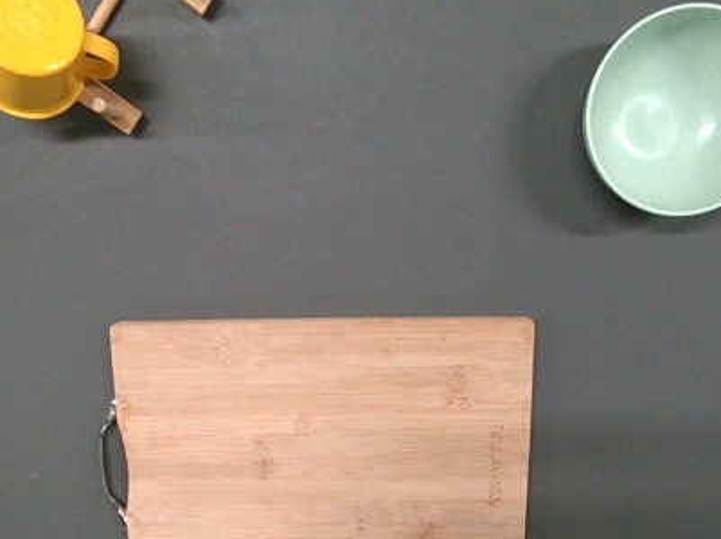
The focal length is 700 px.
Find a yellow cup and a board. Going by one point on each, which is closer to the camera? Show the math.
Yellow cup: pixel (33, 56), depth ≈ 41.6 cm
Board: pixel (317, 457), depth ≈ 56.5 cm
Compare the depths: 41.6 < 56.5
Closer: yellow cup
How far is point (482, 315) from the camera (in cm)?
54.7
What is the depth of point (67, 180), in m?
0.53
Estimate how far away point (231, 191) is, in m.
0.53
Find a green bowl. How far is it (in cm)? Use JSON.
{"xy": [687, 97], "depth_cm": 49.6}
